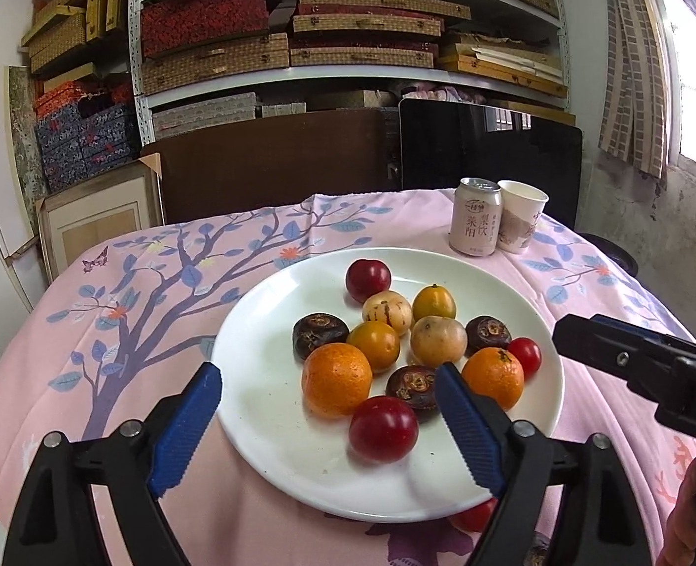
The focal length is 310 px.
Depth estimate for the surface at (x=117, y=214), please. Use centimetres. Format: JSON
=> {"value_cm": 85.6}
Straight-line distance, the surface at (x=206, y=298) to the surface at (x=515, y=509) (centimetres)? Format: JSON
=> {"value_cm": 31.6}
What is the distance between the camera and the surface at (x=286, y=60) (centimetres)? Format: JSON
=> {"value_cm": 82.1}
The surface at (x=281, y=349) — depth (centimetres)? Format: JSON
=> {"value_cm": 23.4}
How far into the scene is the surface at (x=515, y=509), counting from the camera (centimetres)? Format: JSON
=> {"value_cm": 4.4}
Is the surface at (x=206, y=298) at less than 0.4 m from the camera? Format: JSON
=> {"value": true}
